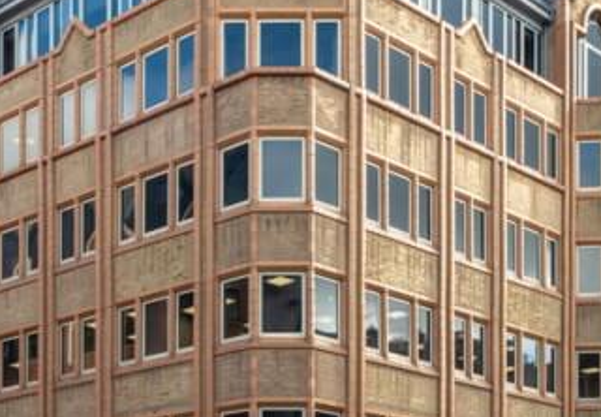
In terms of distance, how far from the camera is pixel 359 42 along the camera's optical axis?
45.6 meters

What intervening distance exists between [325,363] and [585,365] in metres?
13.4

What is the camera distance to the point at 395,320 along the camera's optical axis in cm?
4626

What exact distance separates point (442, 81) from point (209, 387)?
11.3m

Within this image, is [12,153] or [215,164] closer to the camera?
[215,164]

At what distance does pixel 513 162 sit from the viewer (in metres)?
51.8

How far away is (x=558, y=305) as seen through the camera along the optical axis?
53.4m

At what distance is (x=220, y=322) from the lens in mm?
44428

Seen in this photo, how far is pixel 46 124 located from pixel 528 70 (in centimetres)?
1508

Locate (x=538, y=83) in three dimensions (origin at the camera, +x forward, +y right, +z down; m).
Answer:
(53.51, 7.37, -3.87)

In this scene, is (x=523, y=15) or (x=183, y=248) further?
(x=523, y=15)

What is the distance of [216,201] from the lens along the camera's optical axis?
44.8 m

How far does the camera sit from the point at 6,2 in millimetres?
54505

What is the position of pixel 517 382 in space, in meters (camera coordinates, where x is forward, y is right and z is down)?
(51.02, 6.47, 5.18)

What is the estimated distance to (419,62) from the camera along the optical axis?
48.3 m

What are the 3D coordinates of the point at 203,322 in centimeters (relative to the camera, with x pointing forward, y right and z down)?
(4445, -251, 295)

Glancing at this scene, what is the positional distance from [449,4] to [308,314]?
39.4ft

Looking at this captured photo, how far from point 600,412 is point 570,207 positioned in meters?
6.49

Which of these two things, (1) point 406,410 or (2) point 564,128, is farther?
(2) point 564,128

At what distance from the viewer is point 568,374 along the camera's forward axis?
5323cm

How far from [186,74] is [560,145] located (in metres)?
14.1
